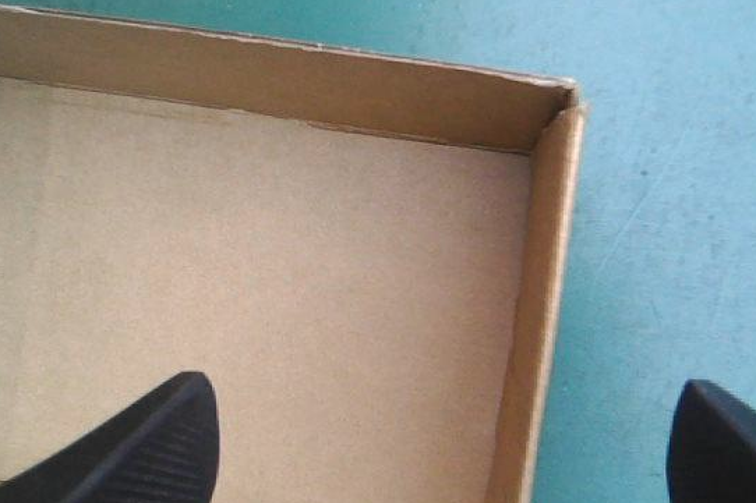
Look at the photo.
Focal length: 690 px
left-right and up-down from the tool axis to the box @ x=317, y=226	2 inches to the left / 1 inch down
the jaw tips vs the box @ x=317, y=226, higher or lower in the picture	Lower
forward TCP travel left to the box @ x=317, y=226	7 inches
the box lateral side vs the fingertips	Left
